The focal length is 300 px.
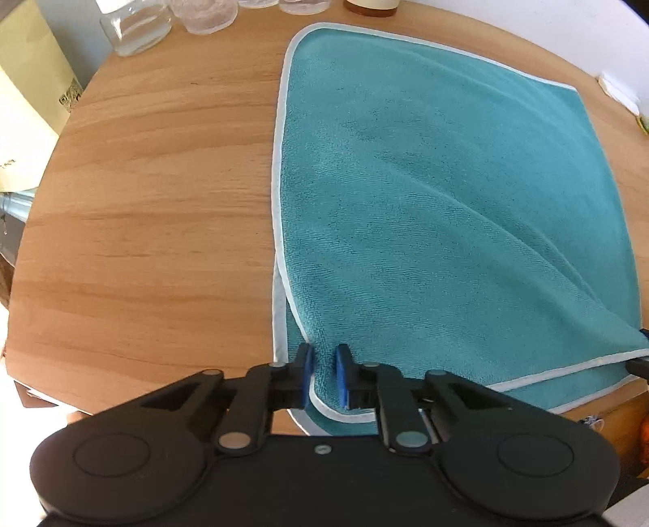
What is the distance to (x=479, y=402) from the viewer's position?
7.4 cm

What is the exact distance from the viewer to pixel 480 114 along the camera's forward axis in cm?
22.8

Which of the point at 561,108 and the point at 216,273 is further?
the point at 561,108

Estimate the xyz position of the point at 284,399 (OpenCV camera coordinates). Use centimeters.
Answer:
(-1.3, 3.9, 9.1)

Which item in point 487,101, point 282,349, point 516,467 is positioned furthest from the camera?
point 487,101

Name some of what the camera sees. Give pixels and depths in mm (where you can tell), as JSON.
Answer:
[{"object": "round wooden table", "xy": [162, 202], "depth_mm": 197}, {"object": "teal towel", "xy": [426, 202], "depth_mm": 203}, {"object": "paper bag", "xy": [24, 121]}]

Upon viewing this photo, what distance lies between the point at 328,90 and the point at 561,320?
0.27m

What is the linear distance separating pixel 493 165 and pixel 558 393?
196mm

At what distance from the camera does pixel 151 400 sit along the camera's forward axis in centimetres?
7.0

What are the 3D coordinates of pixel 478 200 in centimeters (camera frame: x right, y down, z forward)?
(11.6, -5.8, 20.7)

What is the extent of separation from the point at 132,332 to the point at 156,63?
27.7cm

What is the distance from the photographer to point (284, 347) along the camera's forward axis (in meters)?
0.18

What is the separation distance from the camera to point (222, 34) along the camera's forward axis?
0.24 meters

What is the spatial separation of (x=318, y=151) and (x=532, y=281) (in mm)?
190

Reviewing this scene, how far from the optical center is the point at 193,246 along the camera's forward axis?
0.19 metres

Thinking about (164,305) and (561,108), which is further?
(561,108)

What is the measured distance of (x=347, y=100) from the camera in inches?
8.66

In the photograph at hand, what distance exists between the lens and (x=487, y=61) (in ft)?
0.82
